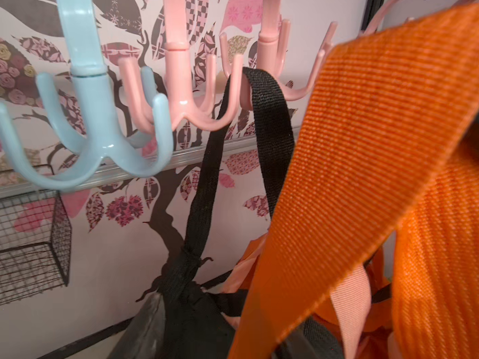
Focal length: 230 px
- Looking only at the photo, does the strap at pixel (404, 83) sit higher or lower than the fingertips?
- In the photo, the strap at pixel (404, 83) appears higher than the fingertips.
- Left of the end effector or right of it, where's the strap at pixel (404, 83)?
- Going by the photo, right.
